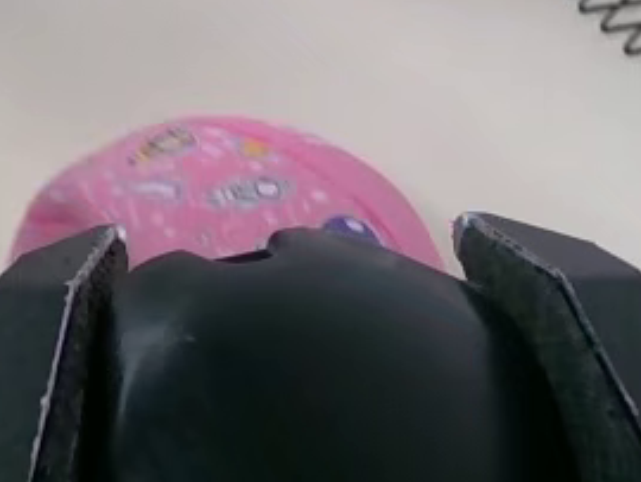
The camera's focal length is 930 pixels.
In this photo, of the surface at (573,8) and the surface at (613,319), the one closer to the camera is the surface at (613,319).
The surface at (627,383) lies at roughly 6.8 centimeters from the camera.
The surface at (174,473) is at a depth of 6.8 centimeters.
From where the picture was taken, the surface at (435,478) is about 6.9 centimeters away.
The surface at (86,402) lies at roughly 7.5 centimeters from the camera.
